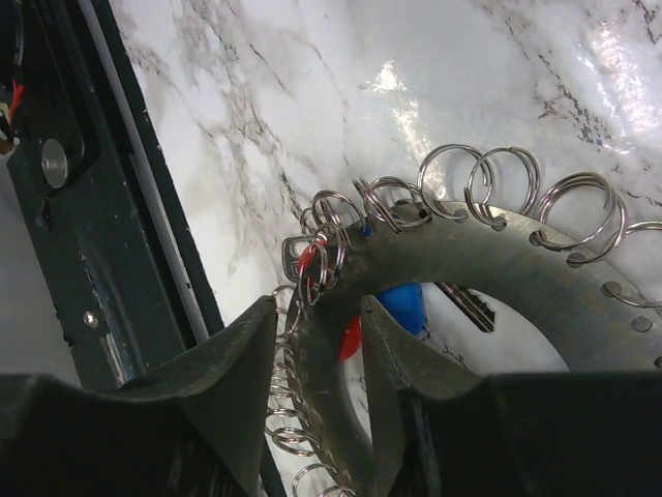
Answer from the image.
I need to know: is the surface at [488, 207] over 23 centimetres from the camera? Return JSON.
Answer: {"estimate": false}
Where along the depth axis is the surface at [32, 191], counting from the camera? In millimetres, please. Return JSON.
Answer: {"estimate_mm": 283}
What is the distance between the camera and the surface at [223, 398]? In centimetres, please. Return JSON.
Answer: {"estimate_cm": 7.7}
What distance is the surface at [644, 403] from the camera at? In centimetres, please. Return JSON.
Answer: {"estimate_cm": 3.2}
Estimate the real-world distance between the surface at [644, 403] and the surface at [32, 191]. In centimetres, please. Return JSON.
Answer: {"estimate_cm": 35.0}
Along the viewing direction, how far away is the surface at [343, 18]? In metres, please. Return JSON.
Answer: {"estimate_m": 0.146}
